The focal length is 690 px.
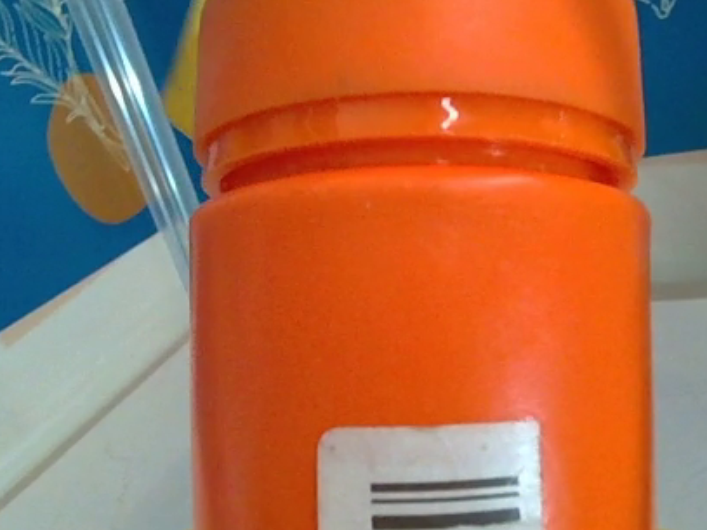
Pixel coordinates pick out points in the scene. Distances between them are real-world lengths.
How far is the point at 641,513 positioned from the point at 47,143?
757 mm

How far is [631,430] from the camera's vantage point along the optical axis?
6.2 centimetres

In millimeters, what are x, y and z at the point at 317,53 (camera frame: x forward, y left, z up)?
(60, 3, 18)

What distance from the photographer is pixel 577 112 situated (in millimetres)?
62

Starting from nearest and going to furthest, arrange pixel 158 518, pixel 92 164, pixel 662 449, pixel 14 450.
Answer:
pixel 662 449
pixel 158 518
pixel 14 450
pixel 92 164

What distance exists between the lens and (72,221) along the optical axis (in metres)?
0.74

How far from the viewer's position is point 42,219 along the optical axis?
707 mm

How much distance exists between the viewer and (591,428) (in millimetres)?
59

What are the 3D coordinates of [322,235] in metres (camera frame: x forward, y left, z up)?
(0.057, 0.002, 0.002)

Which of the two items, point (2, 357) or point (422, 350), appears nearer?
point (422, 350)

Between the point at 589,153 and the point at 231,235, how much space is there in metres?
0.03

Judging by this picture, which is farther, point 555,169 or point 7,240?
point 7,240

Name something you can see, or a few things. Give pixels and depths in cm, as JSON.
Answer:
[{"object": "orange bottle", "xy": [424, 331], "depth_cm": 5.6}, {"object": "cap", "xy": [417, 26], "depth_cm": 5.8}]

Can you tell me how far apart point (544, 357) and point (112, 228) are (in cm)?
78.3

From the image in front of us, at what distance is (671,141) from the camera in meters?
0.62

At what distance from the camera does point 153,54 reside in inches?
31.51

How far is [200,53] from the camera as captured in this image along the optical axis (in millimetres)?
71
